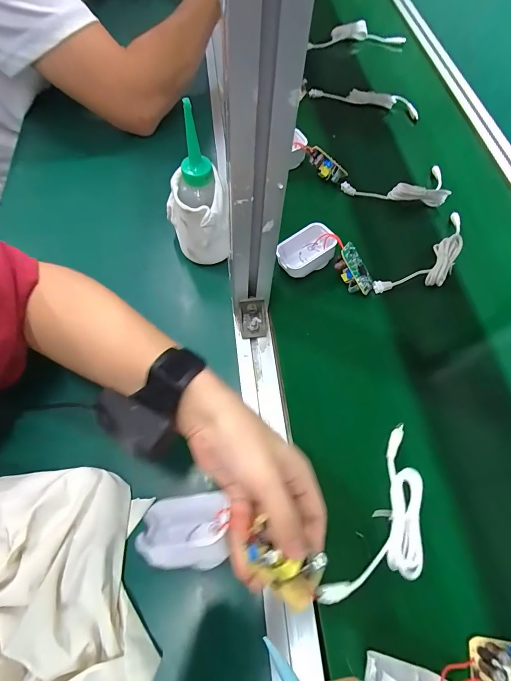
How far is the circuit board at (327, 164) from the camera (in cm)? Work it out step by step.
Edge pixels: (306, 148), (342, 182)
Real span ≈ 7.1 cm
Apparent span = √((342 - 306)² + (182 - 148)²) = 50 px
Focal length ≈ 340 px
Depth = focal length × real span / apparent span = 340 × 7.1 / 50 = 48.3 cm
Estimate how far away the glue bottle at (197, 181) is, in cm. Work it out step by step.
Edge pixels: (183, 97), (207, 265)
Real span ≈ 18.0 cm
Apparent span = √((207 - 183)² + (265 - 97)²) = 170 px
Depth = focal length × real span / apparent span = 340 × 18.0 / 170 = 36.0 cm
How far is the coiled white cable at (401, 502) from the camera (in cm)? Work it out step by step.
Edge pixels: (403, 425), (320, 604)
Real span ≈ 16.9 cm
Apparent span = √((403 - 320)² + (604 - 425)²) = 197 px
Depth = focal length × real span / apparent span = 340 × 16.9 / 197 = 29.2 cm
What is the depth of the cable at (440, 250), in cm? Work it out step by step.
Edge pixels: (375, 294), (460, 219)
Real span ≈ 14.7 cm
Apparent span = √((460 - 375)² + (294 - 219)²) = 113 px
Depth = focal length × real span / apparent span = 340 × 14.7 / 113 = 44.2 cm
